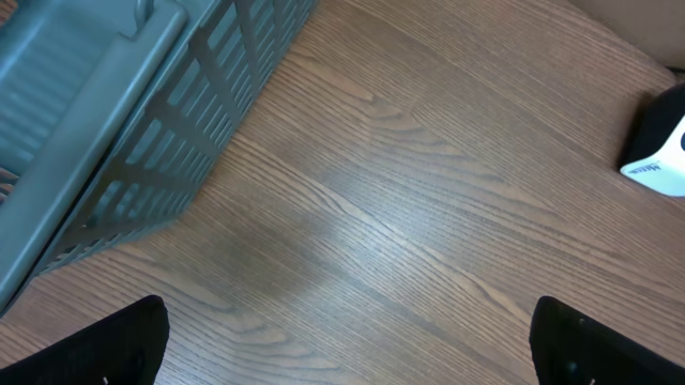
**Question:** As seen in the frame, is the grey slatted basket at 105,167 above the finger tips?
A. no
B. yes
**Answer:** B

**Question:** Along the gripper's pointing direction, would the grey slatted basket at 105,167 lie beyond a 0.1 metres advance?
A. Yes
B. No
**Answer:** B

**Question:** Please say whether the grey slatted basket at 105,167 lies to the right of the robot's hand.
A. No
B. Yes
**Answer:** A

